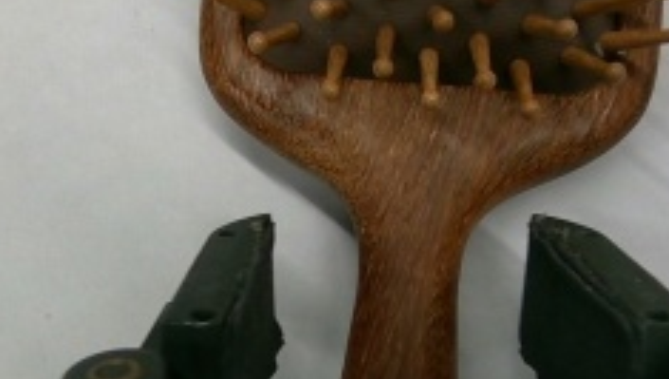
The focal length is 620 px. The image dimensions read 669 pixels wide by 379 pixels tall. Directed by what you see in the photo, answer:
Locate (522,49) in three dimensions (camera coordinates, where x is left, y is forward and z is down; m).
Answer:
(-0.027, 0.091, -0.020)

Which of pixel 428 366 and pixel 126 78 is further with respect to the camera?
pixel 126 78

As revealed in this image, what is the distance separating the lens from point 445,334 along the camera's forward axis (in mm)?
86

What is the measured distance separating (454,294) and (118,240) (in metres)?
0.067

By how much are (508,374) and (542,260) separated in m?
0.036

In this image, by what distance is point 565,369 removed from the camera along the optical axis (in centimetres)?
7.9

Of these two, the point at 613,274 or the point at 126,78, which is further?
the point at 126,78

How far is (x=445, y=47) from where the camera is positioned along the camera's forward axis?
92 millimetres

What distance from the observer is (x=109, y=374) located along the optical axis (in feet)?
0.209

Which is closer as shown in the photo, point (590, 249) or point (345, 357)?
point (590, 249)

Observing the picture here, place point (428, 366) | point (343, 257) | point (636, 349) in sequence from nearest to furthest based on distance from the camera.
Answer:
point (636, 349)
point (428, 366)
point (343, 257)

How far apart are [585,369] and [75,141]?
0.331 feet

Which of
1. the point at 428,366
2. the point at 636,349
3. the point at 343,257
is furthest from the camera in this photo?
the point at 343,257

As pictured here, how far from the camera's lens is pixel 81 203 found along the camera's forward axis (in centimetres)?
12.1

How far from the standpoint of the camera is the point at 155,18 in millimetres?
129

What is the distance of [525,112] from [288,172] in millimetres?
48

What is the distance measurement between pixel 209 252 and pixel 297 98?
0.027 meters

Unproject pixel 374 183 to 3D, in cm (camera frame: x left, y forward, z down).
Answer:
(-0.6, 9.0, -0.1)

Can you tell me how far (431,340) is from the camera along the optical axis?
0.087 metres

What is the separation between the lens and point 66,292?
118 millimetres

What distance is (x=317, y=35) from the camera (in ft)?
0.306

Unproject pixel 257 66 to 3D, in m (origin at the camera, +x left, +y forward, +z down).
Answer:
(0.012, 0.096, -0.018)
